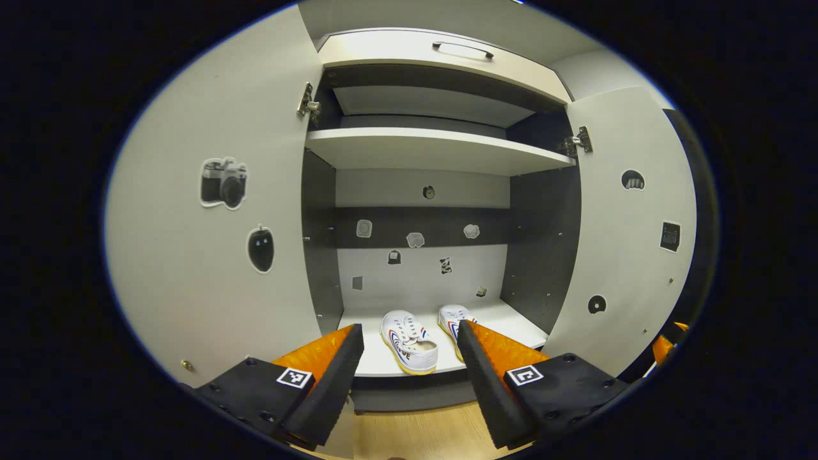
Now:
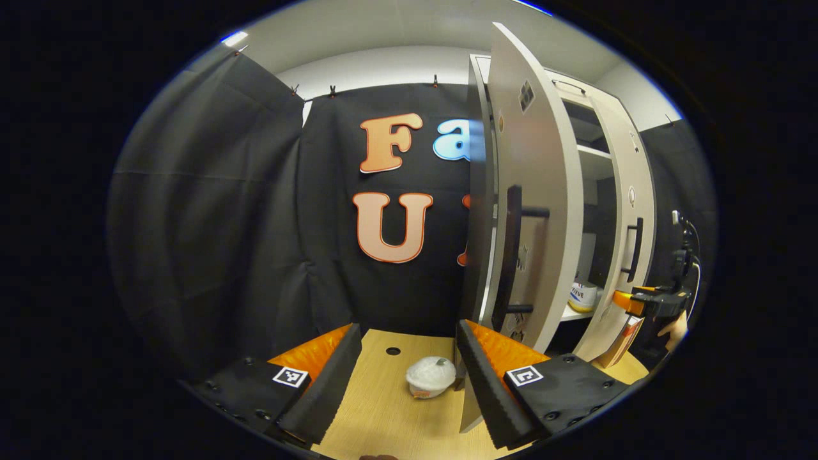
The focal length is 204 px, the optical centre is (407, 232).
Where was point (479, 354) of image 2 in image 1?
on the gripper
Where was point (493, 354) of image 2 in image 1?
on the gripper
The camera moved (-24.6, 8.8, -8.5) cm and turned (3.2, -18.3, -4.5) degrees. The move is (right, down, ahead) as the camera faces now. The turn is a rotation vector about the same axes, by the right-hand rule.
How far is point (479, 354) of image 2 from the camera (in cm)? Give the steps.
Match in image 1: it moves with the camera, so can't triangulate
Depth ≈ 9.0 cm
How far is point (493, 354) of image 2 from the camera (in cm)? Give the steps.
Match in image 1: it moves with the camera, so can't triangulate
Depth ≈ 8.6 cm
